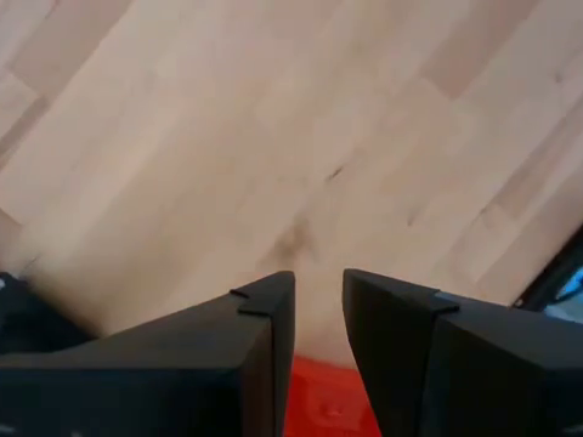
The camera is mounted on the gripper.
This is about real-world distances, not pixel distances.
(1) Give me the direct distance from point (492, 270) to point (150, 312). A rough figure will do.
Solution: 36 cm
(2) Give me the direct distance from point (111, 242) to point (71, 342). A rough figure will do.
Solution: 10 cm
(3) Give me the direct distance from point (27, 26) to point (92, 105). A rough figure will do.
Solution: 8 cm
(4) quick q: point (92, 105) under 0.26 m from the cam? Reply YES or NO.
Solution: NO
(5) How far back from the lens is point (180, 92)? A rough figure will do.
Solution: 35 cm
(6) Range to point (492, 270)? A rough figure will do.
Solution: 42 cm
